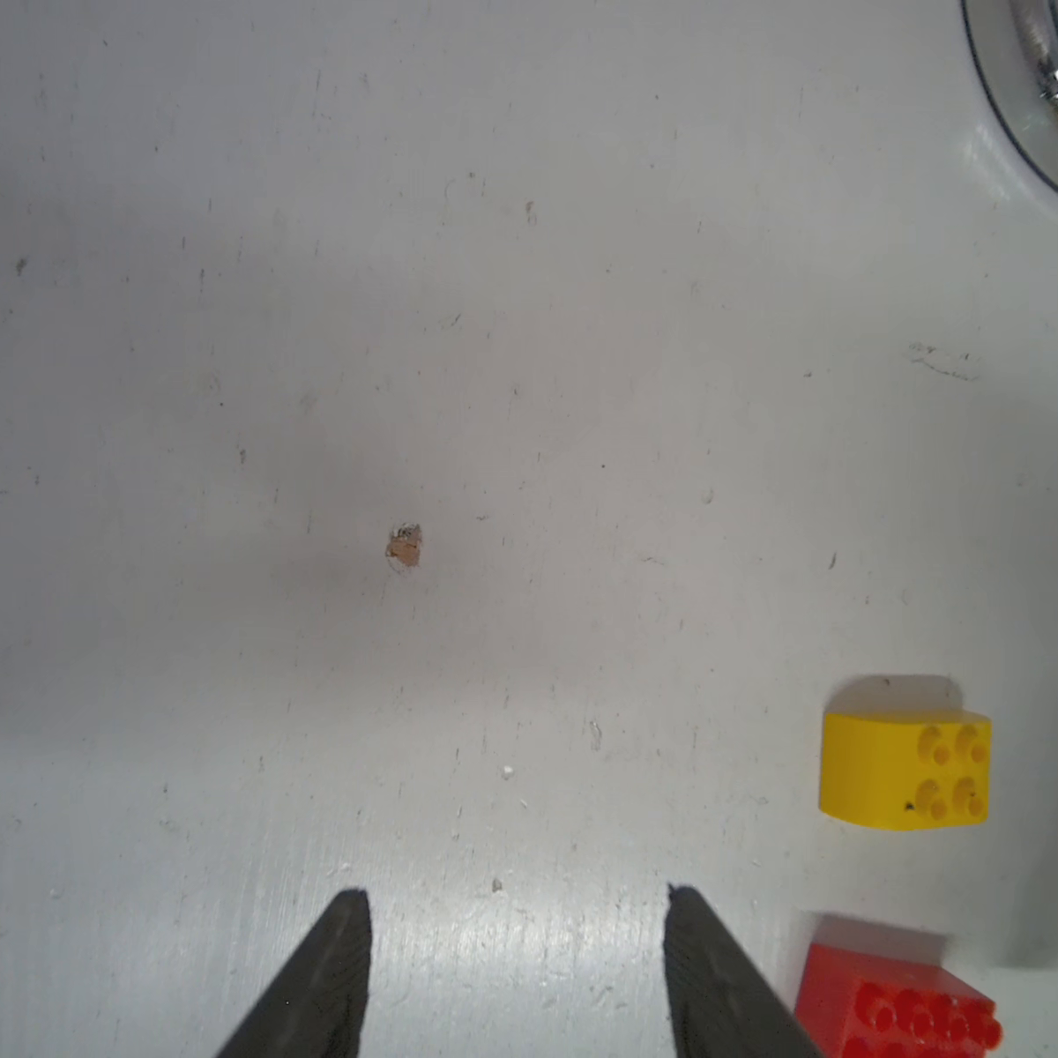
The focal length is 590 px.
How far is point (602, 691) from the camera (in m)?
0.178
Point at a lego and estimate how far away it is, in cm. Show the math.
Position in the image: (904, 777)
Endpoints: (822, 770), (988, 770)
Size in pixels = 988 - 822 = 166 px
True size ≈ 5.3 cm
Depth = focal length · true size / size in pixels = 590 · 5.3 / 166 = 18.8 cm
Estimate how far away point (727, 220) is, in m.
0.190
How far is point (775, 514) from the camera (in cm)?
19.6
